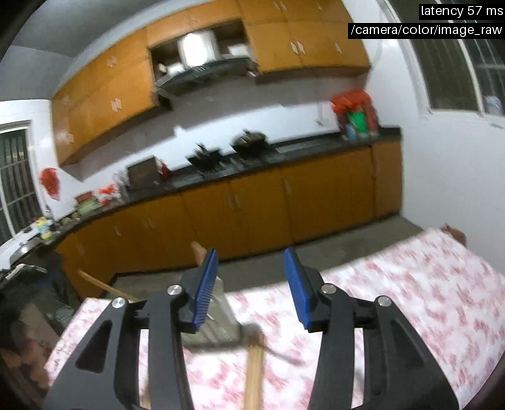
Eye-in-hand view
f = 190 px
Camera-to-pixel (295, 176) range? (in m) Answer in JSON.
{"answer_m": 1.39}
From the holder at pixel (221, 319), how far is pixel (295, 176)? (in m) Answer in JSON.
{"answer_m": 1.25}
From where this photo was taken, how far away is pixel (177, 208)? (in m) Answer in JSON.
{"answer_m": 1.45}
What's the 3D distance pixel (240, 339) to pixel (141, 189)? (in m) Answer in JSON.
{"answer_m": 1.96}
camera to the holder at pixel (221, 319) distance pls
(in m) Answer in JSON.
{"answer_m": 0.27}
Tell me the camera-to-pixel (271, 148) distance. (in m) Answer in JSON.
{"answer_m": 1.87}
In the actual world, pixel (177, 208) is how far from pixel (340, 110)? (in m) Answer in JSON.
{"answer_m": 1.76}
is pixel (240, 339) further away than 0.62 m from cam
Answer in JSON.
{"answer": false}
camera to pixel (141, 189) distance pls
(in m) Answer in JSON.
{"answer_m": 1.83}
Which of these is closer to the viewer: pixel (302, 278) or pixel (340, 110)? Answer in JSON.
{"answer": "pixel (302, 278)"}
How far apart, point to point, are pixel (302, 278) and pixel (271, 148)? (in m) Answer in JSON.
{"answer_m": 1.89}
